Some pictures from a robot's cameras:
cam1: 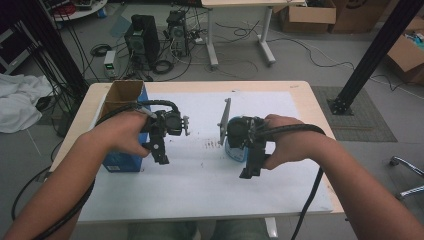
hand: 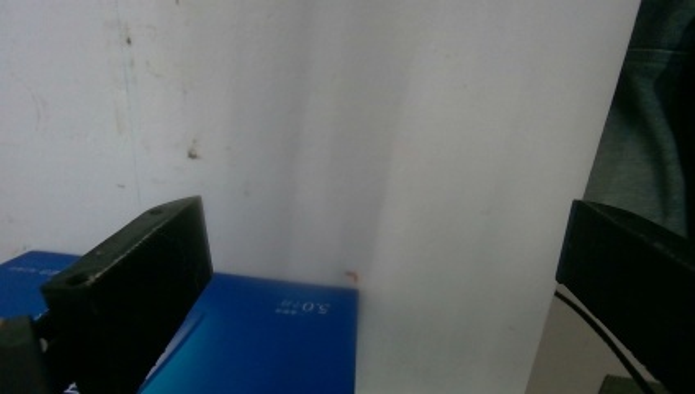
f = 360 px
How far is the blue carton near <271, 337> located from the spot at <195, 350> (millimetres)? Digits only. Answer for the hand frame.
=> 39
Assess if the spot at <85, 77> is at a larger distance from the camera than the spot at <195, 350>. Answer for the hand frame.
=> yes
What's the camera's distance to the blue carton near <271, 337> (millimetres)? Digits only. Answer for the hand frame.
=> 201
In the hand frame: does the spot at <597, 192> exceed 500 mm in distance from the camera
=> no
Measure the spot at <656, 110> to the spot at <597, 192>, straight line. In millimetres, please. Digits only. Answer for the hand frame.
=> 83
